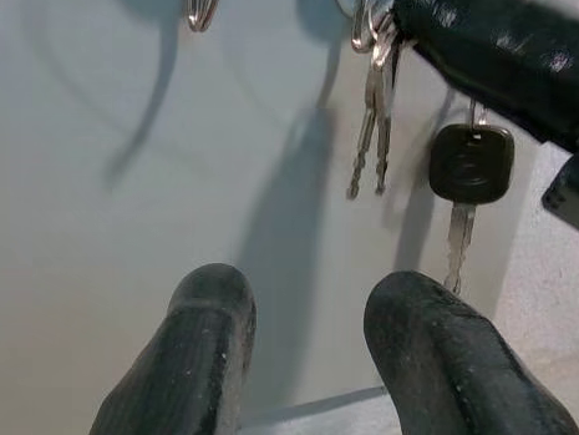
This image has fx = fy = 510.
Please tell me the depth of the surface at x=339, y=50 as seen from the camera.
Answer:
195 mm
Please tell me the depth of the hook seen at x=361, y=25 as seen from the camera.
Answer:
196 mm
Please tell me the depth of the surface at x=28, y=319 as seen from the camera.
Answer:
170 mm
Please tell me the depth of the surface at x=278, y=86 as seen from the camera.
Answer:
188 mm
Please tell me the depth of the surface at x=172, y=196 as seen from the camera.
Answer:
182 mm
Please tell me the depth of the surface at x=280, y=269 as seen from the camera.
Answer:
212 mm
